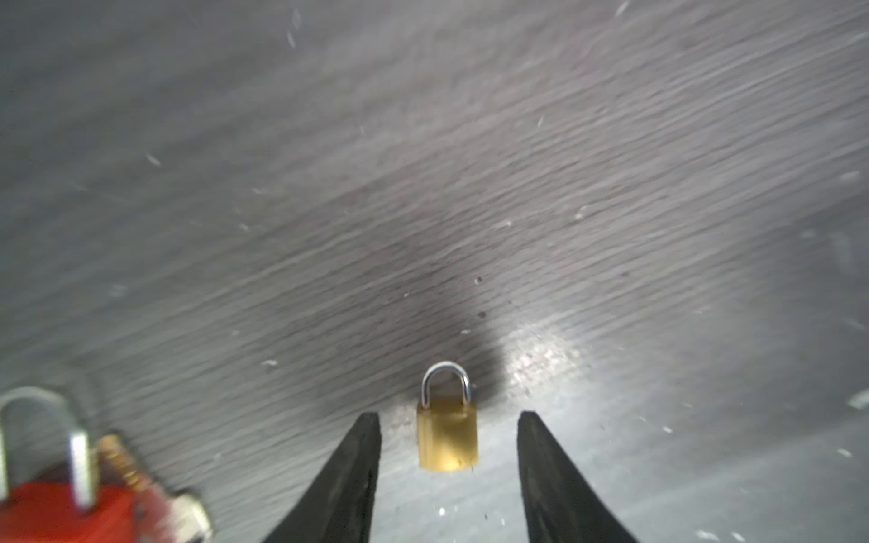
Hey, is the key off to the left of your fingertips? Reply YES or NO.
YES
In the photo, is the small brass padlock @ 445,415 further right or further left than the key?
right
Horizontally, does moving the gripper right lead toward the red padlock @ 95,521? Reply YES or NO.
NO
